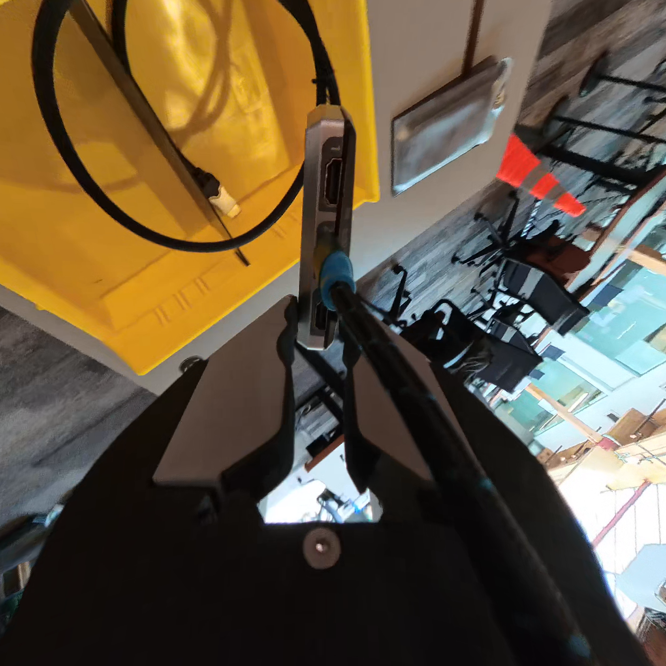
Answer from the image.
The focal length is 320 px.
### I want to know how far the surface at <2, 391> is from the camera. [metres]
1.043 metres

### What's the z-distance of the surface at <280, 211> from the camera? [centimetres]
26.5 centimetres

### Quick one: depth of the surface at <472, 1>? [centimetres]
36.6 centimetres

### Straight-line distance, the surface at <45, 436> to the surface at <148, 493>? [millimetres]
1722 millimetres

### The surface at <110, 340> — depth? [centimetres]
28.5 centimetres

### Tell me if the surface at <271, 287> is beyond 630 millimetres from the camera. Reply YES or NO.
NO

